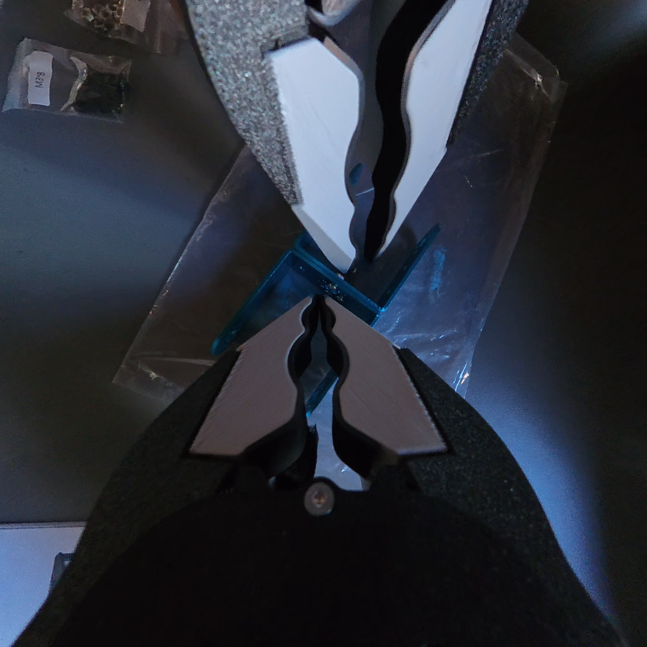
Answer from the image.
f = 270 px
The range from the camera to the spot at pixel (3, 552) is 12.4 cm.
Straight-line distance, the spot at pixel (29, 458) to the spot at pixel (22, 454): 0.4 cm.
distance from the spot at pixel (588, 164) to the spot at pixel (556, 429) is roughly 18.2 cm
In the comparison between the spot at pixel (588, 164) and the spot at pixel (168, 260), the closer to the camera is the spot at pixel (168, 260).
